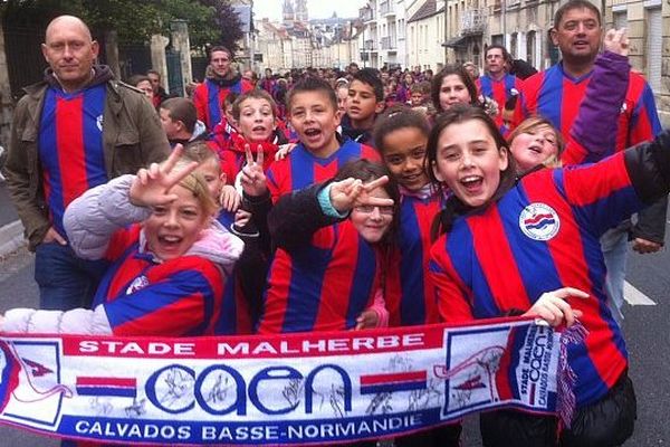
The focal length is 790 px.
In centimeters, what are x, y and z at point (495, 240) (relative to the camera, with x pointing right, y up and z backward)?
(49, -5, -239)

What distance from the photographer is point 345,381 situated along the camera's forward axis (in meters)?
2.38

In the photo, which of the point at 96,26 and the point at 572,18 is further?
the point at 96,26

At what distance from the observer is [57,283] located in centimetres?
370

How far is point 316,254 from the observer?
280cm

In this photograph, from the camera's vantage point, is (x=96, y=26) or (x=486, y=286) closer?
(x=486, y=286)

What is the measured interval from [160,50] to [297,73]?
25.0 ft

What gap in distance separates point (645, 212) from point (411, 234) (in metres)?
1.78

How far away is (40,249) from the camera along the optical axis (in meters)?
3.84

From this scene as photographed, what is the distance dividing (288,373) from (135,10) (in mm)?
16551

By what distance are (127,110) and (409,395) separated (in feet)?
7.45

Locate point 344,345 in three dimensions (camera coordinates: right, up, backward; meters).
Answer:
(0.03, -0.36, -2.34)

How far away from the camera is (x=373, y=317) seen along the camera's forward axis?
2896mm

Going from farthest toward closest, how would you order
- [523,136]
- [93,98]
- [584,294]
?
[93,98] > [523,136] > [584,294]

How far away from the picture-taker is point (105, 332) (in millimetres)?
2447

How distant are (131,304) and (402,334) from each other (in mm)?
847

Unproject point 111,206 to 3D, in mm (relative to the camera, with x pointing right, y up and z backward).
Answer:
(-707, 55, -2490)

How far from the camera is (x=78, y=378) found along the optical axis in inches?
95.3

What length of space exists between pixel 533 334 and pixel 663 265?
535 centimetres

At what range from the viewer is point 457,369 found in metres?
2.41

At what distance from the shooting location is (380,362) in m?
2.37

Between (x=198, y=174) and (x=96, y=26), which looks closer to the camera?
(x=198, y=174)

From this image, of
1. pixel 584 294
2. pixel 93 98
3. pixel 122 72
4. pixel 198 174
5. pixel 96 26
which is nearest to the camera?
pixel 584 294
